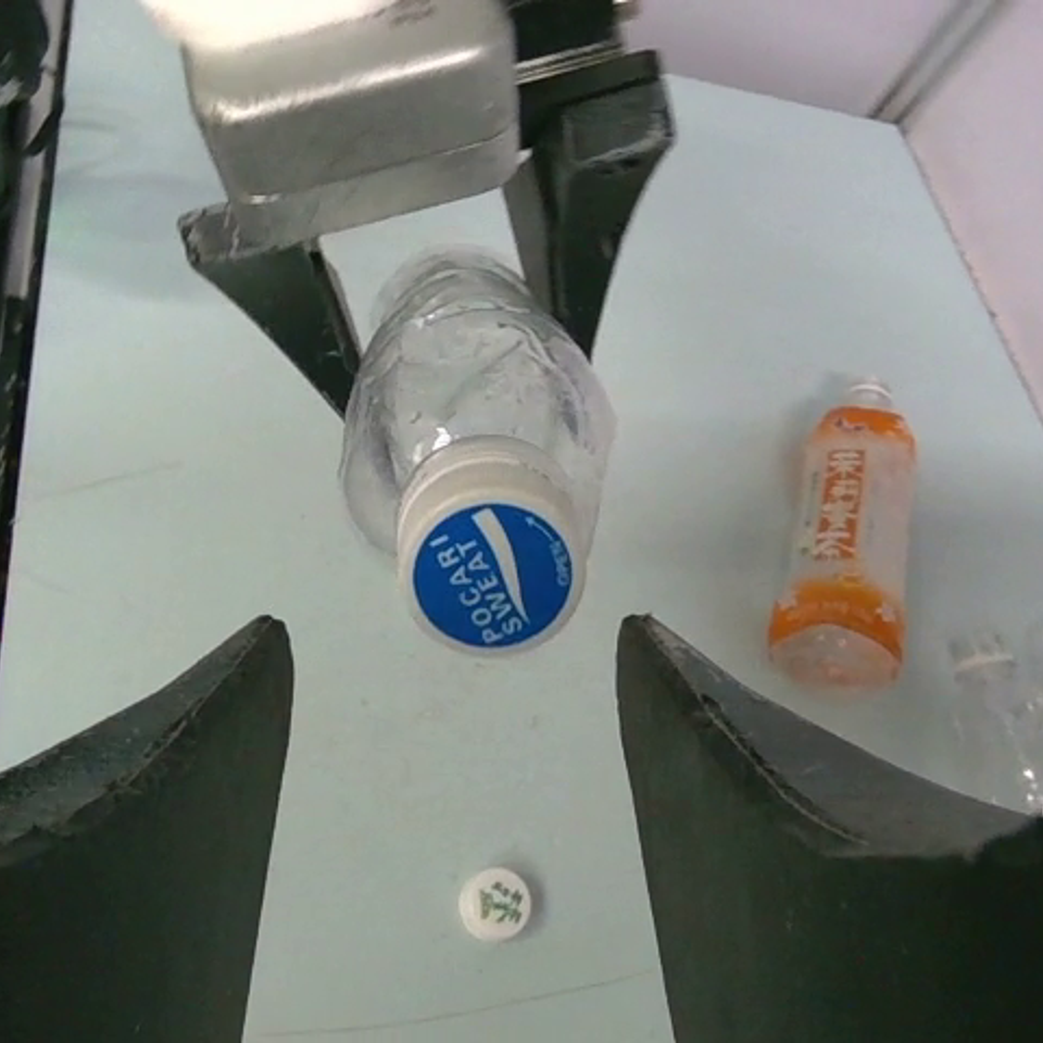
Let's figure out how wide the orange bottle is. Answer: around 2.3 inches
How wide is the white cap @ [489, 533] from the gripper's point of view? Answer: around 1.1 inches
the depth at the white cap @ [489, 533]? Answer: around 5.6 inches
